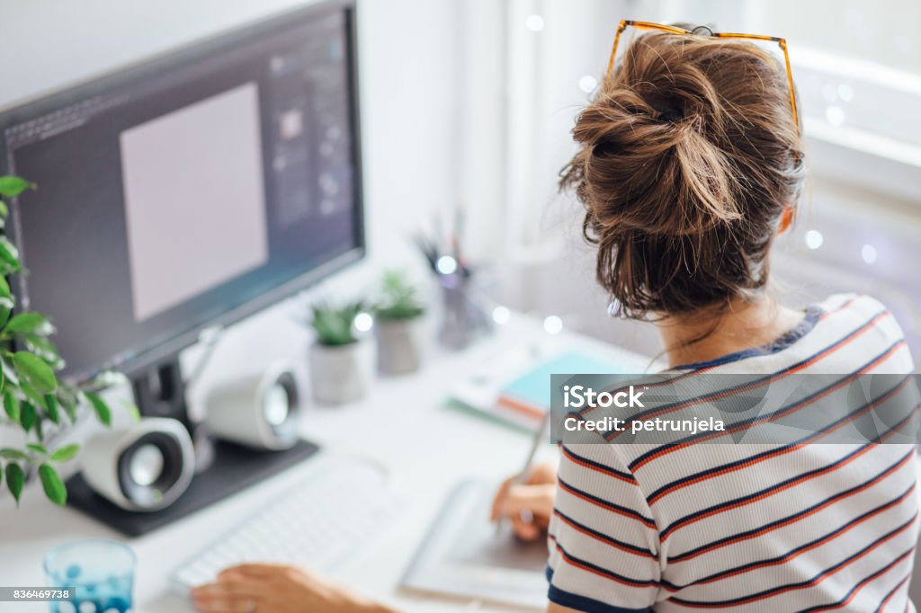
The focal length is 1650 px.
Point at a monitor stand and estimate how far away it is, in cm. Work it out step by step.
Location: (205, 482)
Opposite edges: (67, 493), (312, 443)
Span in the image = √((312 − 67)² + (493 − 443)²) = 250 px
True span ≈ 25.2 cm
Distance = focal length × true span / span in the image = 1650 × 25.2 / 250 = 166.3 cm
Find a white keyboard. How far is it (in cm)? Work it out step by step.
Location: (304, 523)
Opposite edges: (175, 580), (388, 486)
Span in the image = √((388 − 175)² + (580 − 486)²) = 233 px
True span ≈ 22.7 cm
Distance = focal length × true span / span in the image = 1650 × 22.7 / 233 = 160.8 cm
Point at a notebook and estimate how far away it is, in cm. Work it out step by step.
Location: (523, 384)
Opposite edges: (455, 403), (617, 364)
Span in the image = √((617 − 455)² + (403 − 364)²) = 167 px
True span ≈ 18.4 cm
Distance = focal length × true span / span in the image = 1650 × 18.4 / 167 = 181.8 cm
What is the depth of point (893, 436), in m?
1.387
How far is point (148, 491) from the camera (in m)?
1.603
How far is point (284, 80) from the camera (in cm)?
162.6
